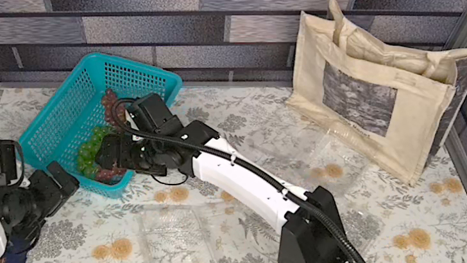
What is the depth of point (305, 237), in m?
0.622
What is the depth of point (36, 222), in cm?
72.8
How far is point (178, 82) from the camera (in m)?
1.104
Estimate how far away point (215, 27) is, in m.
1.149
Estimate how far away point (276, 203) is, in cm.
65.7
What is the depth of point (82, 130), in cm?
114.7
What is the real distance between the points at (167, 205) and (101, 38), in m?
0.457
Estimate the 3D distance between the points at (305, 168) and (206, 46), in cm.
39.3
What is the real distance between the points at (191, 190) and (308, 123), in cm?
34.8
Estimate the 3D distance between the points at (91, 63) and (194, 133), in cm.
50.3
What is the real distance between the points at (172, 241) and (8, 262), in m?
0.318
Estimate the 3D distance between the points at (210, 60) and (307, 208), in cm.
64.5
